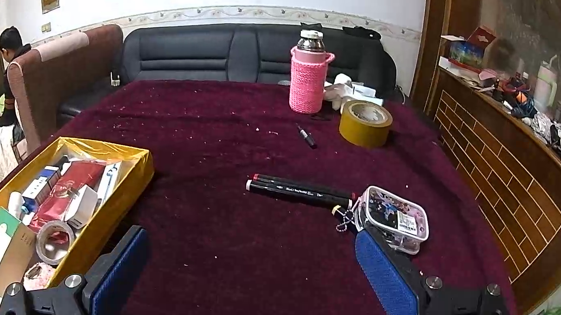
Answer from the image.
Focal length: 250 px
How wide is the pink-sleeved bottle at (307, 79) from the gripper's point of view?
8.1 centimeters.
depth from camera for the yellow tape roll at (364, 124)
43.0 centimeters.
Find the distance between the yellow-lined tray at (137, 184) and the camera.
32.1 centimeters.
